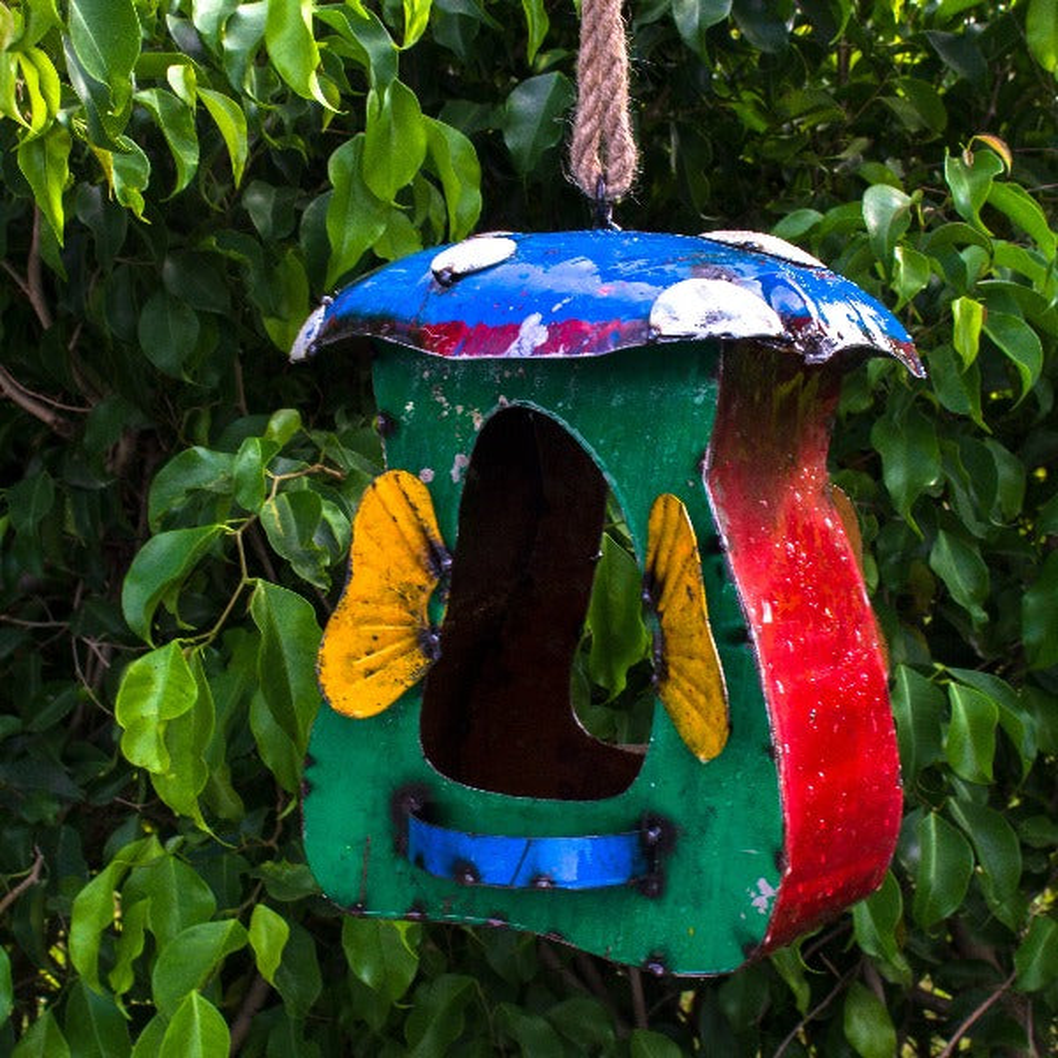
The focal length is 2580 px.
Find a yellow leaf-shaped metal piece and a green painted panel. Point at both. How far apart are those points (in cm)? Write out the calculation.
Yellow leaf-shaped metal piece: pixel (686, 632), depth ≈ 90.2 cm
Green painted panel: pixel (670, 783), depth ≈ 93.0 cm
Offset in the image plane ≈ 5.6 cm
Depth offset = 93.0 − 90.2 = 2.8 cm
Total distance = √(offset in the image plane² + depth offset²) = √(5.6² + 2.8²) = 6.3 cm
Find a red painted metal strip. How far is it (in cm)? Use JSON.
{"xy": [808, 637], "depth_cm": 93.1}
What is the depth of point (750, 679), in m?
0.903
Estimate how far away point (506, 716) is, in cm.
112.8
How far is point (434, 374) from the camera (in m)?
0.975
